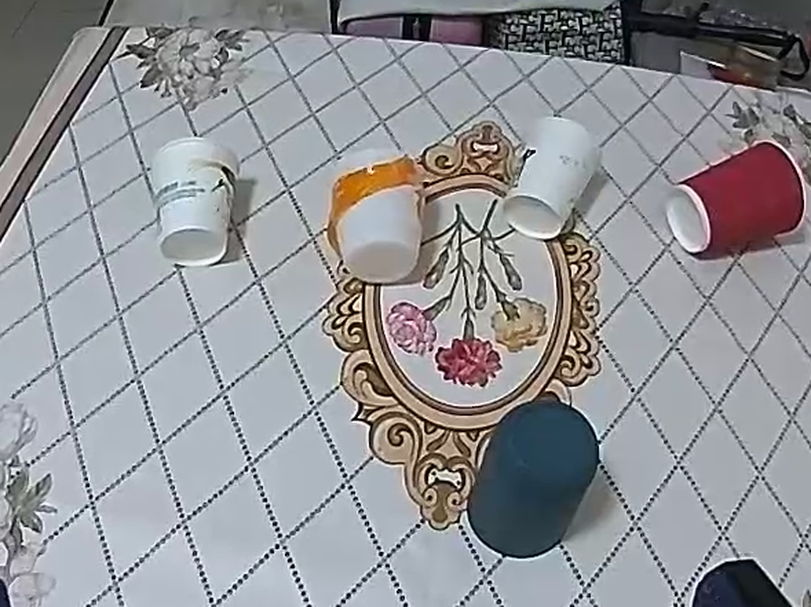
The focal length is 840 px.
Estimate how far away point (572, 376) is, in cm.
63.4
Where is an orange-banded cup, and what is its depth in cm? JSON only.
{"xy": [380, 218], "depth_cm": 64.6}
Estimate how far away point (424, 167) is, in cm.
77.1
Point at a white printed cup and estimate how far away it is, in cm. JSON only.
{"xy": [192, 200], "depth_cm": 66.4}
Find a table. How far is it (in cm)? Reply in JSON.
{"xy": [203, 486], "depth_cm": 57.6}
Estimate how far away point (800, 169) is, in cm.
78.8
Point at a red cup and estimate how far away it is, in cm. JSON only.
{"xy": [738, 200], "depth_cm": 66.7}
